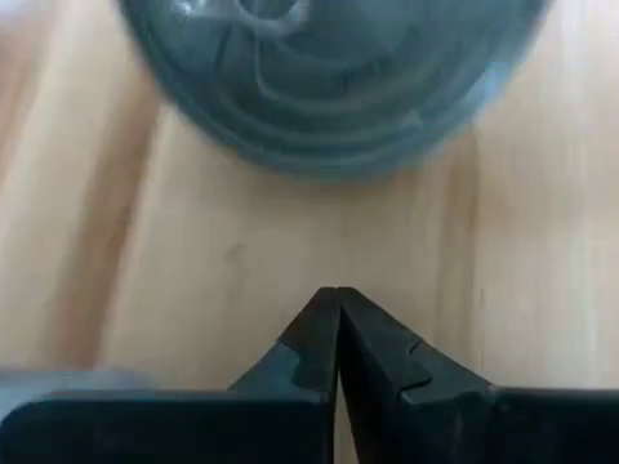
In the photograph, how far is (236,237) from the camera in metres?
0.120

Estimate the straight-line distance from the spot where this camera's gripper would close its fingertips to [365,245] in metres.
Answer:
0.021

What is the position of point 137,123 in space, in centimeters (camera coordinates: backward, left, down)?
(-13.0, 5.4, -3.4)

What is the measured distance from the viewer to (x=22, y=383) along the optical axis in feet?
0.349

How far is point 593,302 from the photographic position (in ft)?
0.385

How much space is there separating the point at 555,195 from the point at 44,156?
6.11 inches

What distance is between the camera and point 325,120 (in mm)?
100

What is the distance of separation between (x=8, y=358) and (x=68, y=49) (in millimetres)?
99

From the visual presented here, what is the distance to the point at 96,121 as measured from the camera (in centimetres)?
12.9

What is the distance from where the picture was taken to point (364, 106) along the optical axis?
3.89 inches

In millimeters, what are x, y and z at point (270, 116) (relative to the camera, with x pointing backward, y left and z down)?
(-99, 9, -27)

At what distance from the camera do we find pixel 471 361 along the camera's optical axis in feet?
0.367

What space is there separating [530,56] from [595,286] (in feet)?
0.254

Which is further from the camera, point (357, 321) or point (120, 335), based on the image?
point (120, 335)

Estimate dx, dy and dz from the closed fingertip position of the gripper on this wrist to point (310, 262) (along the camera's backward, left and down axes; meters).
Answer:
(-0.009, 0.008, -0.011)

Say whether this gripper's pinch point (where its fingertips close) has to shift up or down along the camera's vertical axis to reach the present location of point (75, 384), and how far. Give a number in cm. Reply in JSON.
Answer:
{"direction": "down", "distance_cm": 2.0}

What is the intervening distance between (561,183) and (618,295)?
0.035 m

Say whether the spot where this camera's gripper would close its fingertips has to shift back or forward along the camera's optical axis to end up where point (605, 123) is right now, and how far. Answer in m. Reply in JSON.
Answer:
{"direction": "forward", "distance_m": 0.024}

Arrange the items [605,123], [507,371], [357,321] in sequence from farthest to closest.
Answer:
[605,123] → [507,371] → [357,321]

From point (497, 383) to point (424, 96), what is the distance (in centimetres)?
7.6

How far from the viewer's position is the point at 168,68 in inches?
3.65

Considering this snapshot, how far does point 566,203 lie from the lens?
0.125 meters

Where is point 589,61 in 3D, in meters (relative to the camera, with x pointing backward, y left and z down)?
(-0.140, -0.093, -0.057)

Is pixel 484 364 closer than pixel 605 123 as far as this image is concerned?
Yes

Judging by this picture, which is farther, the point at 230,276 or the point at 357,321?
the point at 230,276

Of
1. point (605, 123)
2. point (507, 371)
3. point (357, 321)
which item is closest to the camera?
point (357, 321)

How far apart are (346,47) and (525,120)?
7.2 cm
